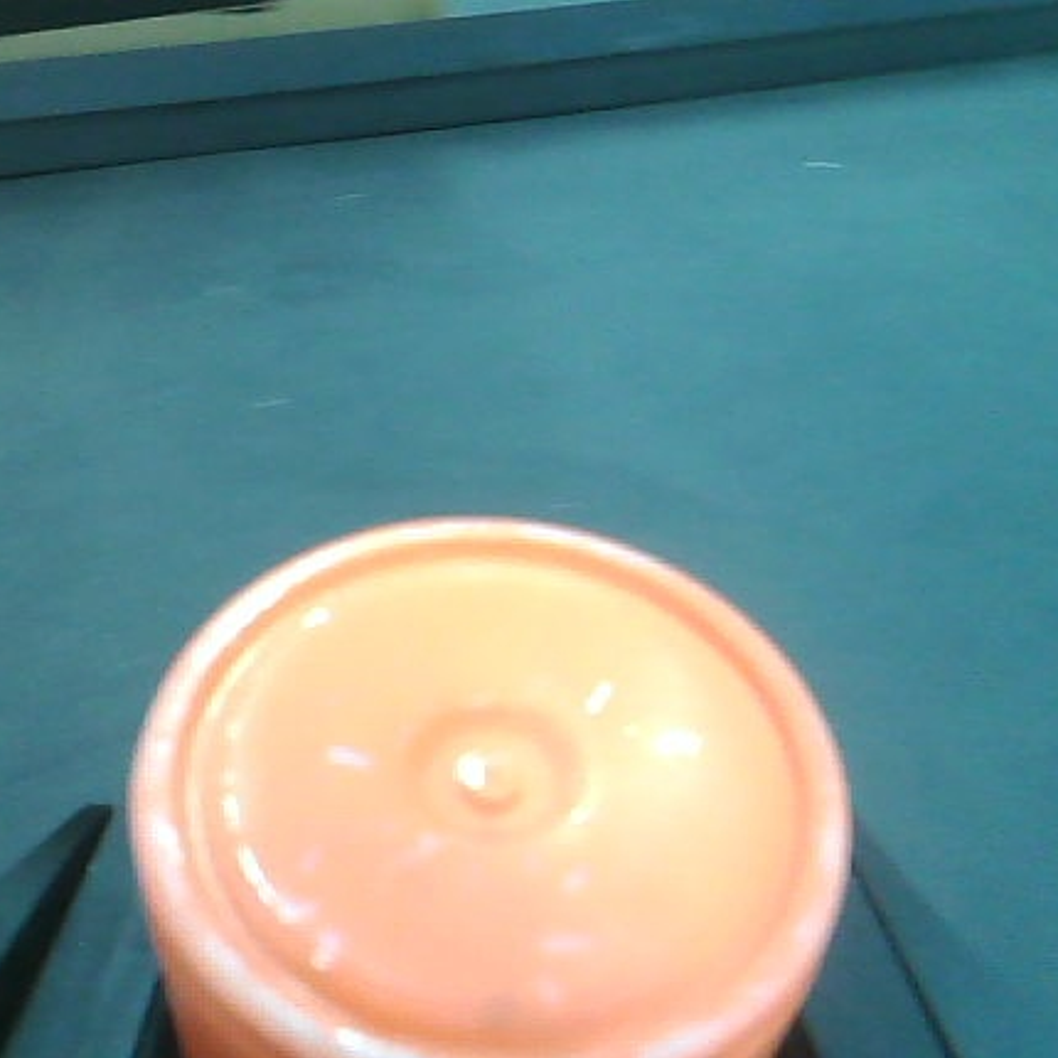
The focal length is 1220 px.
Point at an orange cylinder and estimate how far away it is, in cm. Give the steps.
Position in the image: (490, 808)
Opposite edges: (136, 848), (847, 848)
Apparent size = 847 - 136 = 711 px
True size ≈ 4.7 cm
Distance = focal length × true size / apparent size = 1220 × 4.7 / 711 = 8.1 cm
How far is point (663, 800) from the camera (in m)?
0.084
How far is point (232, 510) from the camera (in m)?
0.599
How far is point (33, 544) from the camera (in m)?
0.590
